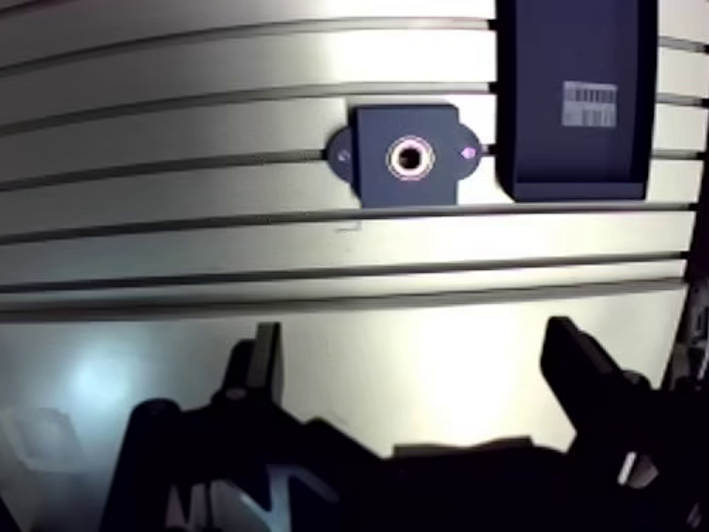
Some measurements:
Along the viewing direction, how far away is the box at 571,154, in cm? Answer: 41.4
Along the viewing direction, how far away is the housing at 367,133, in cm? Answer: 38.2
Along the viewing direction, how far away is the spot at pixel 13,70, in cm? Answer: 36.4
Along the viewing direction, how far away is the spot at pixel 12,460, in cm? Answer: 51.8
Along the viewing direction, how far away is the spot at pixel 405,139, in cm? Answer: 38.6
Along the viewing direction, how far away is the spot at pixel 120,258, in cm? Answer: 43.6
